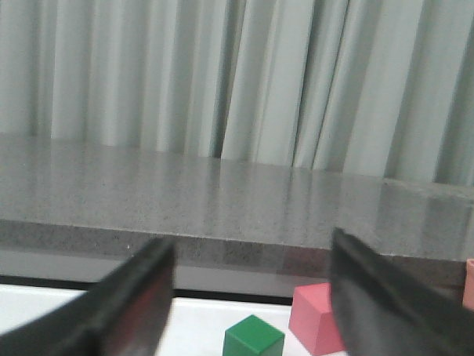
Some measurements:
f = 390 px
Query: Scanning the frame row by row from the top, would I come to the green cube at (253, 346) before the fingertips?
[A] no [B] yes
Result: [A]
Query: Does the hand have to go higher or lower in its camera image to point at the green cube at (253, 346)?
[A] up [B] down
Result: [B]
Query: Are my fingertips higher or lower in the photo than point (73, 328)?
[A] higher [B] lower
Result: [A]
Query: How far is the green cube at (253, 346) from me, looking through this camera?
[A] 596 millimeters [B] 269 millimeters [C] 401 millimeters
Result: [C]
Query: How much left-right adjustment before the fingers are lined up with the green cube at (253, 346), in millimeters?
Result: Right by 6 millimeters
